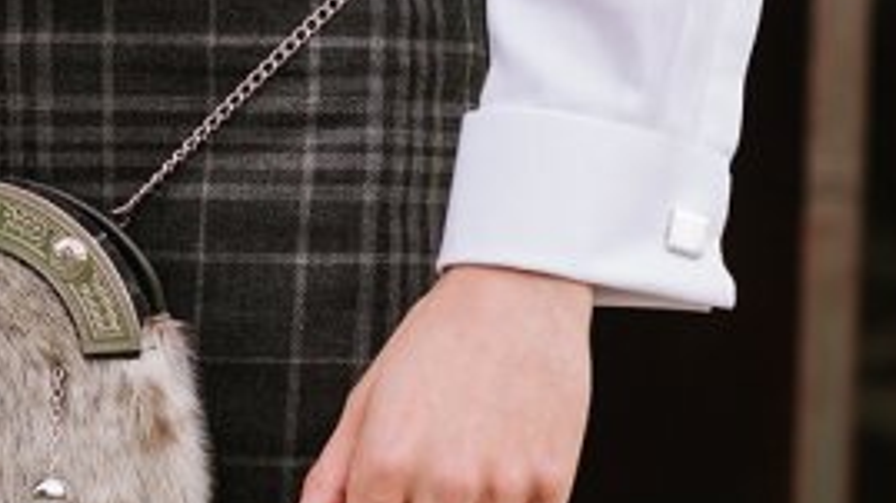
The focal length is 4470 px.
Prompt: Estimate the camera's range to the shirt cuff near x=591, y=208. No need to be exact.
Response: about 6 feet

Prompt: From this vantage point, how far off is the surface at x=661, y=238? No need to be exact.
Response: about 6 feet

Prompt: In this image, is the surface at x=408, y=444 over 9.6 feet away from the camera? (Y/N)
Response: N

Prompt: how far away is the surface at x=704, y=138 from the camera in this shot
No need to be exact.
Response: about 6 feet

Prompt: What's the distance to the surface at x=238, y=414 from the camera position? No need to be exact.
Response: about 7 feet

